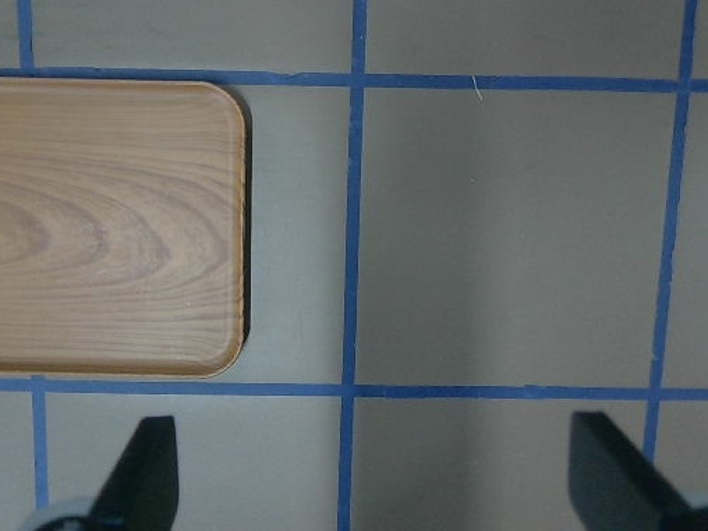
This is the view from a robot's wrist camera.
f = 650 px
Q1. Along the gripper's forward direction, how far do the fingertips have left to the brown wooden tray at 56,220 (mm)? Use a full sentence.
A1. In the gripper's forward direction, the gap from the tips to the brown wooden tray at 56,220 measures 329 millimetres.

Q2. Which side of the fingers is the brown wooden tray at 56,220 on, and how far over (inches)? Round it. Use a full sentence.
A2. The off-center distance of the brown wooden tray at 56,220 from the gripper centerline is 8 inches to the left.

